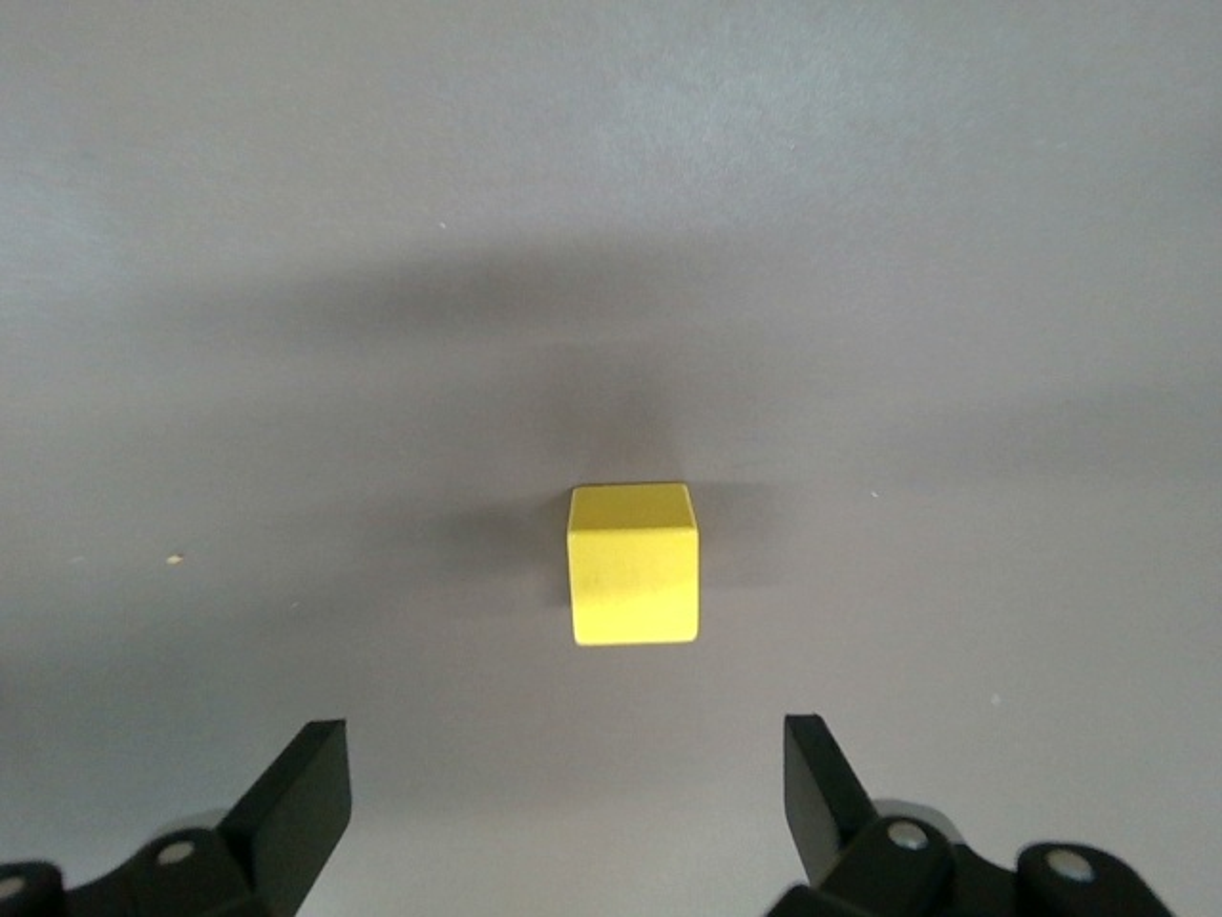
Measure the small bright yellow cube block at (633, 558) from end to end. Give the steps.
True size ≈ 6.6 cm
Opposite edges: (633, 484), (633, 644)
Size in the image = 644 - 484 = 160 px
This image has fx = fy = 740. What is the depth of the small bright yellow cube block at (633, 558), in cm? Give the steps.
Depth = focal length * true size / size in the image = 740 * 6.6 / 160 = 30.5 cm
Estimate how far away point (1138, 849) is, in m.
0.384
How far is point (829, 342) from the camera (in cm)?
29.9
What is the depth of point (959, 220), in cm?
28.2
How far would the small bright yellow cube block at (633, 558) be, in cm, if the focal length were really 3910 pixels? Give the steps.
Depth = focal length * true size / size in the image = 3910 * 6.6 / 160 = 161.3 cm
